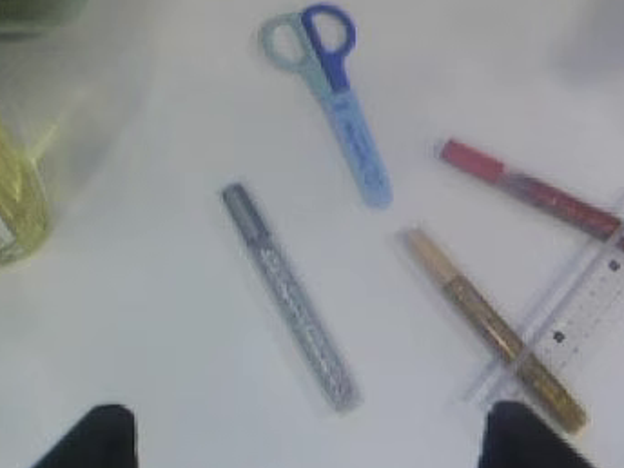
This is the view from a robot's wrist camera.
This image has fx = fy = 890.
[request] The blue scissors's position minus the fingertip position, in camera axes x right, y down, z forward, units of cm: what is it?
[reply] (1.1, -12.3, 37.0)
